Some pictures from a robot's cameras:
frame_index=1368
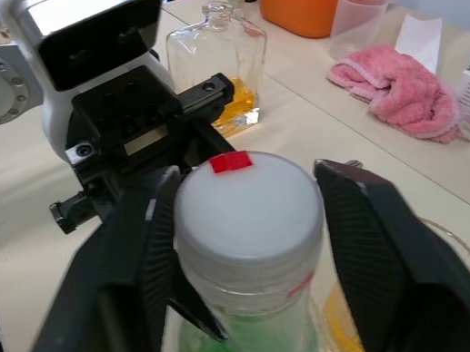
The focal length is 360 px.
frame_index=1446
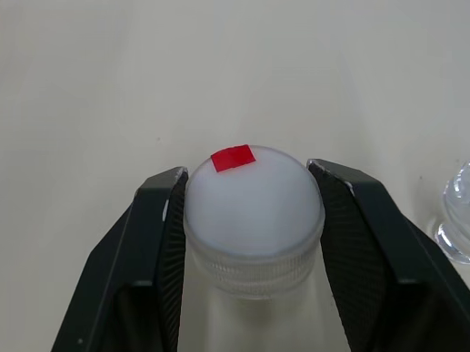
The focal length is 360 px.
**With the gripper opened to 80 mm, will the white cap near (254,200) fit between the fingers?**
Yes.

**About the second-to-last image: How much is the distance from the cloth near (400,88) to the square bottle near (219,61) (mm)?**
Approximately 214 mm.

